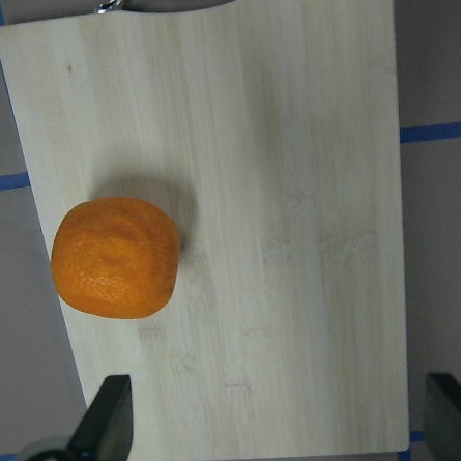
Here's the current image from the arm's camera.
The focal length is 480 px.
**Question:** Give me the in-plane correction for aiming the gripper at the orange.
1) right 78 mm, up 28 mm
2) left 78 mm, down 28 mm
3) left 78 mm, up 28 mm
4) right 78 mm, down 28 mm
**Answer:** 3

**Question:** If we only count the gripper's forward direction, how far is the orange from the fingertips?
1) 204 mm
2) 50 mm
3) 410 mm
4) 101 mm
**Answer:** 4

